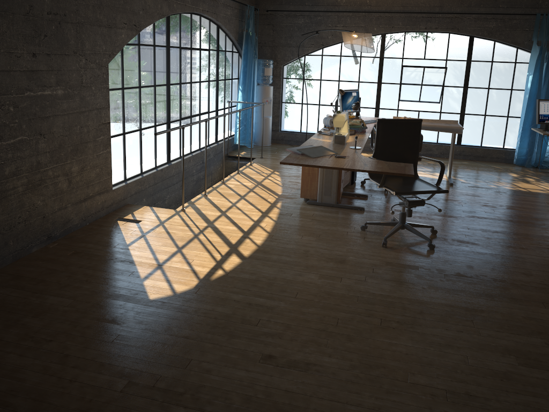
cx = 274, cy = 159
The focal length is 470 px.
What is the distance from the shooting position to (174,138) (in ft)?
64.9

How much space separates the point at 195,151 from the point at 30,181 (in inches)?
120

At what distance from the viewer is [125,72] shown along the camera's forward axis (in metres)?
28.2

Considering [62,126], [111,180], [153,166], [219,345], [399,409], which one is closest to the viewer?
[399,409]

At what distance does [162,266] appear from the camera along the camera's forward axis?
338 centimetres

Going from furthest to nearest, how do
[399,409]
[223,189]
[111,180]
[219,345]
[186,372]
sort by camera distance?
[223,189] > [111,180] > [219,345] > [186,372] > [399,409]

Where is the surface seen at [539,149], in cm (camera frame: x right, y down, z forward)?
(402, -15, 719)

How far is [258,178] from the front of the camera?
5961mm

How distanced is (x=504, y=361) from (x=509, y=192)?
12.5ft

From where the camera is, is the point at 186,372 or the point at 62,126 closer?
the point at 186,372

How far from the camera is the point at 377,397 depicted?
2147mm

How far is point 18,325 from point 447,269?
9.36ft

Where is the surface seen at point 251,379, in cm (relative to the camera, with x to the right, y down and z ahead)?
(-11, 104, 223)

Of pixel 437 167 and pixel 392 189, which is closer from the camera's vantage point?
pixel 392 189

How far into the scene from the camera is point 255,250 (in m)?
3.74

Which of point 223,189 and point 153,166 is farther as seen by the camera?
point 153,166

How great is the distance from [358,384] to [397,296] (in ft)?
3.17

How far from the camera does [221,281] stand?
10.5 feet

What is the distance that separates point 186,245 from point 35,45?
6.06ft

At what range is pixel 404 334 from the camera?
265 cm

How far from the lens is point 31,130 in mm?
3417

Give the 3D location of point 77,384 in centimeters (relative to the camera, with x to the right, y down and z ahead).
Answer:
(-90, 102, 215)

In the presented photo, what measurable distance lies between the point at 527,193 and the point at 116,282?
4937mm
